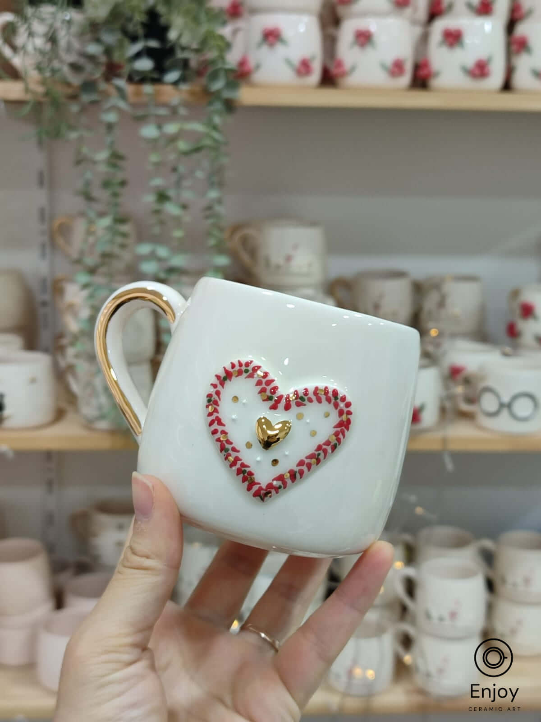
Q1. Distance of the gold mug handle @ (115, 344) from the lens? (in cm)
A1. 41.2 cm

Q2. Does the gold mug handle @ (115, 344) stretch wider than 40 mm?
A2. no

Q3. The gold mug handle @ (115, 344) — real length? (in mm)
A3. 57 mm

